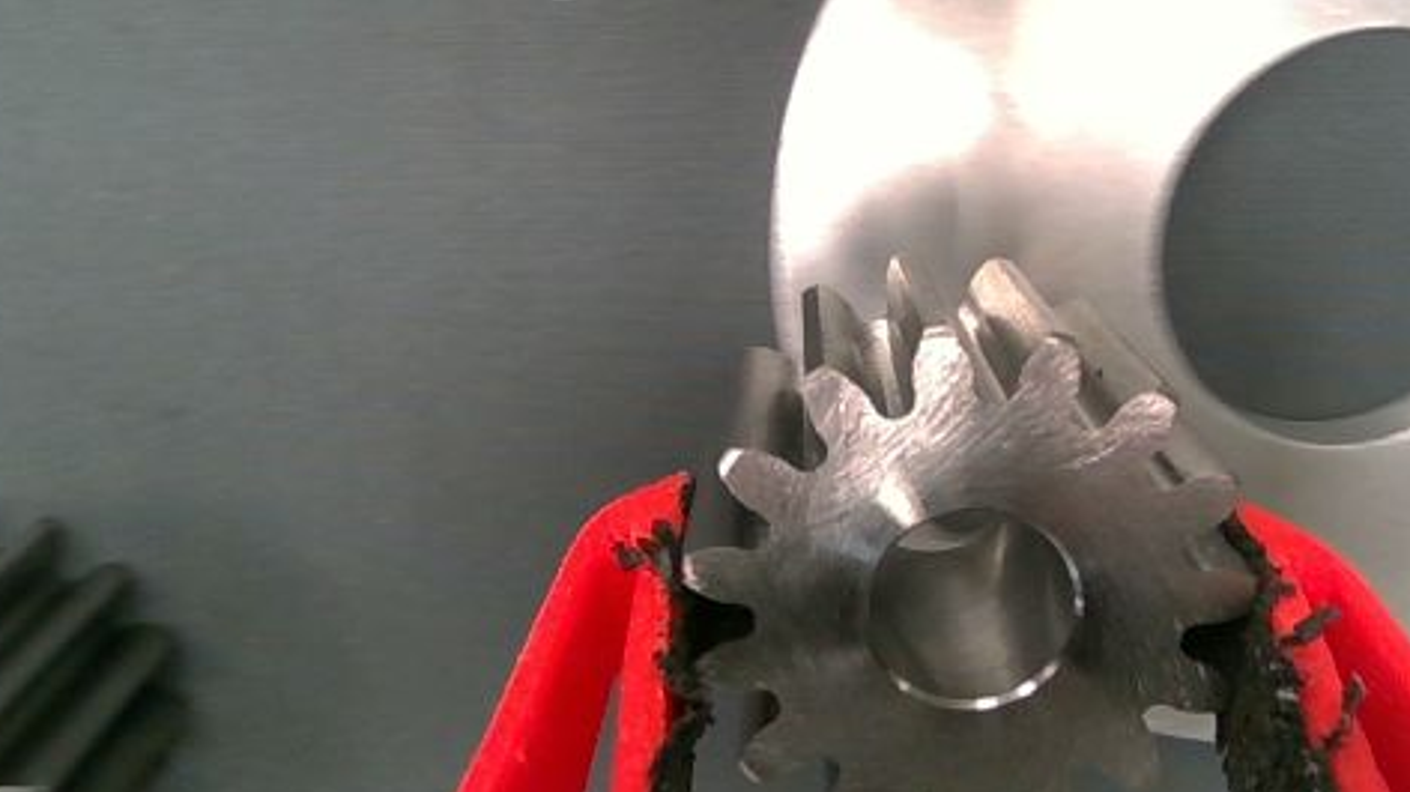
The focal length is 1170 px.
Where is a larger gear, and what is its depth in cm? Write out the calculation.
Location: (972, 572)
Opposite edges: (738, 448), (1216, 700)
Size in pixels = √((1216 - 738)² + (700 - 448)²) = 540 px
Physical size ≈ 4.0 cm
Depth = focal length × physical size / size in pixels = 1170 × 4.0 / 540 = 8.7 cm
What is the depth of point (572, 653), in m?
0.076
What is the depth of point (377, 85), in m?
0.134
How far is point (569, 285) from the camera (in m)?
0.142
